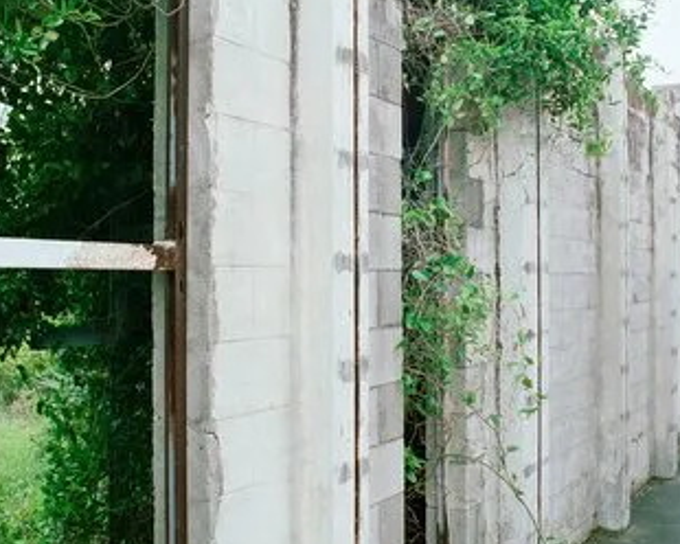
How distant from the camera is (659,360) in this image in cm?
902

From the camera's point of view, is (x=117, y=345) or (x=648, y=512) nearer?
(x=117, y=345)

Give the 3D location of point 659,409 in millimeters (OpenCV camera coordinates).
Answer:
(3190, 1367, 8980)

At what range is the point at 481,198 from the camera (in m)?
5.00

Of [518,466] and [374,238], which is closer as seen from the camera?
[374,238]

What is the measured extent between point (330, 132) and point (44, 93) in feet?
4.62

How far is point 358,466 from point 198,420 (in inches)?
29.7

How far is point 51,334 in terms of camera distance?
4097mm

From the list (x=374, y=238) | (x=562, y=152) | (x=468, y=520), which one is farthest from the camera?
(x=562, y=152)

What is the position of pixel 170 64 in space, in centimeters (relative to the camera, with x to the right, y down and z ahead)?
(-55, -67, 295)

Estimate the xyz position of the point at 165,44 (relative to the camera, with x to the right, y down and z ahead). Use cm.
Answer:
(-56, -74, 296)

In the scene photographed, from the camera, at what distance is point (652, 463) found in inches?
356

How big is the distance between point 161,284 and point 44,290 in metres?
1.46

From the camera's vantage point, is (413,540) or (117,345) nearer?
(117,345)

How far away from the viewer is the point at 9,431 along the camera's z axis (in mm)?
9659

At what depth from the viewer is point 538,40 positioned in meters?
4.70

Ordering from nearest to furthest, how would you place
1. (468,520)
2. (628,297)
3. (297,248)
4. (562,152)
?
(297,248) → (468,520) → (562,152) → (628,297)

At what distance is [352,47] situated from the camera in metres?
3.34

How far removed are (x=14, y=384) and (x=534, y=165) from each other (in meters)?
4.35

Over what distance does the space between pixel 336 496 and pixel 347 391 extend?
376mm

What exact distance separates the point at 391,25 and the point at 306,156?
1147 millimetres

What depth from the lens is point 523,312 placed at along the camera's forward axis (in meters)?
5.34

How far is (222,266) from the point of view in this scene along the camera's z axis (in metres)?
2.97
